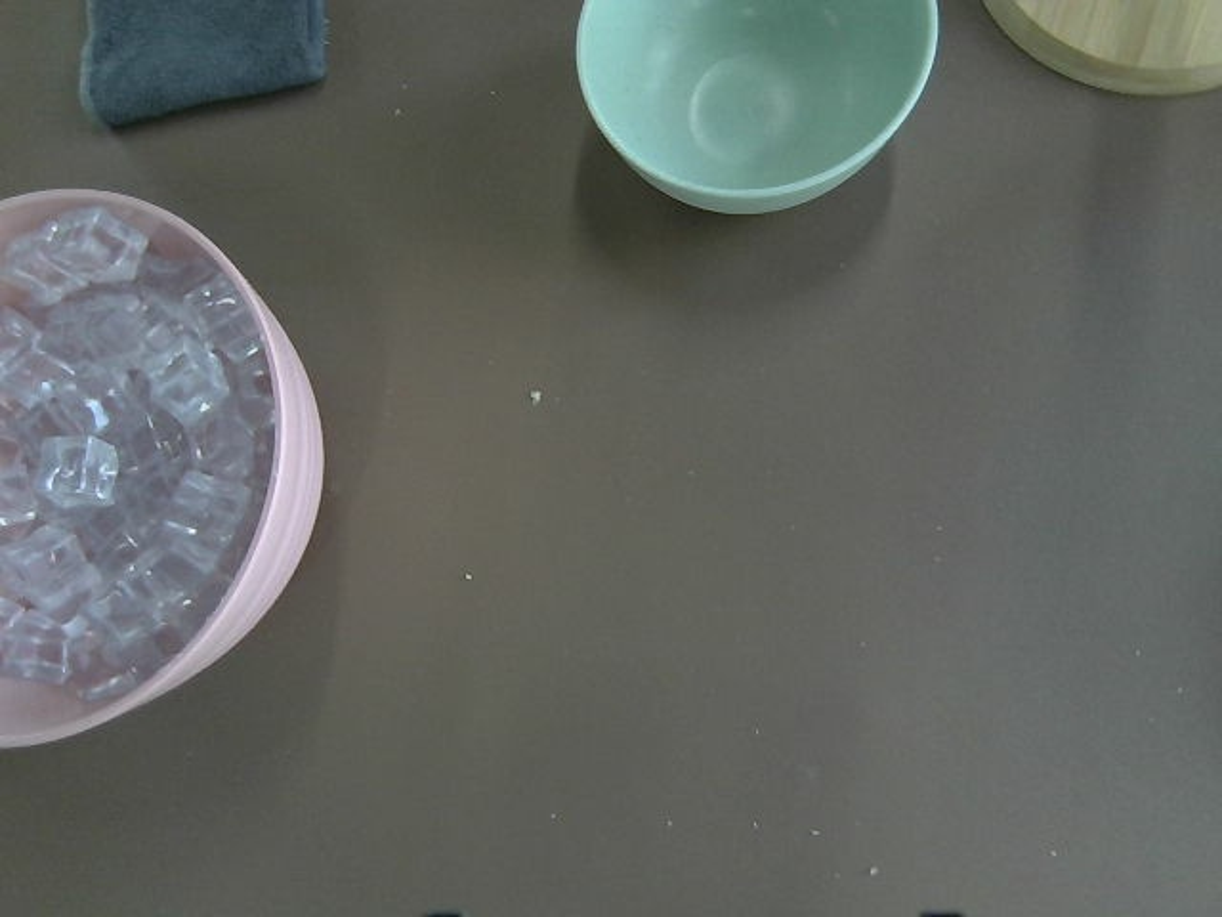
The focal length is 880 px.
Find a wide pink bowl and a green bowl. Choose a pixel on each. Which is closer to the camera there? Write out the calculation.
Wide pink bowl: at (35, 711), depth ≈ 31.7 cm
Green bowl: at (745, 106), depth ≈ 37.6 cm
Depths: 31.7 < 37.6
Answer: wide pink bowl
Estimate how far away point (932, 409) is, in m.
0.355
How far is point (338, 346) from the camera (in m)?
0.402
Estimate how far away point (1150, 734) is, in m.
0.322
